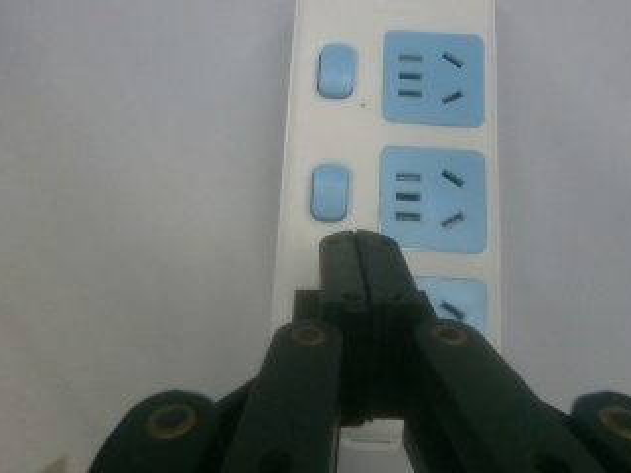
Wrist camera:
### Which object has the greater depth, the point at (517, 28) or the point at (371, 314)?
The point at (517, 28).

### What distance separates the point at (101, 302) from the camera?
16.0 cm.

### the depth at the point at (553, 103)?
17.6 cm.

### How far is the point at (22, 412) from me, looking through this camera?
15.3 cm.

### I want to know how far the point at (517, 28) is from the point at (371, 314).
16.3 cm.

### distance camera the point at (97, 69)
17.6 cm.

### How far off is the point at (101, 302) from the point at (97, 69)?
9.5 cm.

